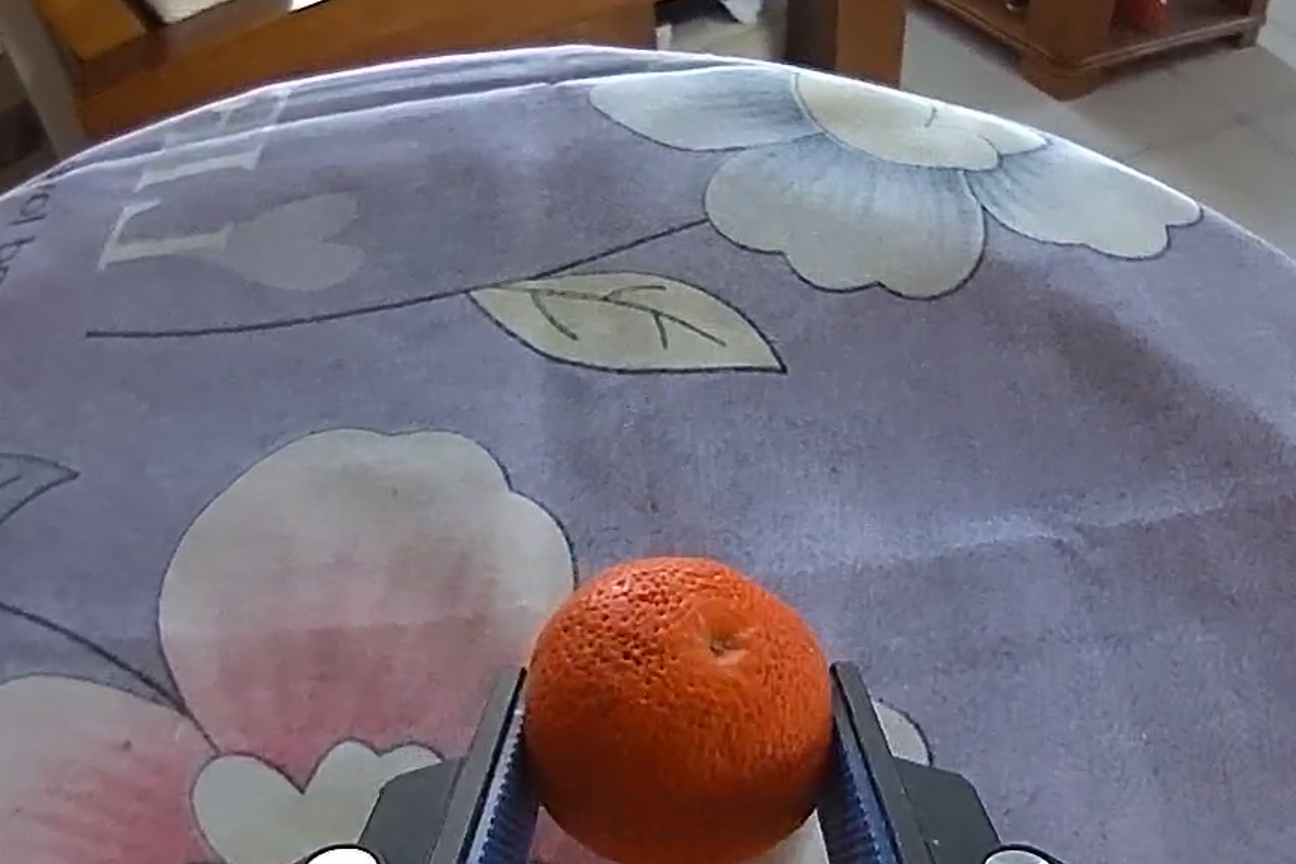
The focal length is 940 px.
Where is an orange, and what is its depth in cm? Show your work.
Location: (672, 678)
Edges: (523, 715), (830, 715)
Size in the image = 830 - 523 = 307 px
Physical size ≈ 3.4 cm
Distance from the camera = focal length * physical size / size in the image = 940 * 3.4 / 307 = 10.4 cm
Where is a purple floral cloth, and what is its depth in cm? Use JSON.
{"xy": [160, 515], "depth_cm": 14.8}
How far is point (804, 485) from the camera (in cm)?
14.1
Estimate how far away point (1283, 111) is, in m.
1.427
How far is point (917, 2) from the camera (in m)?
1.659
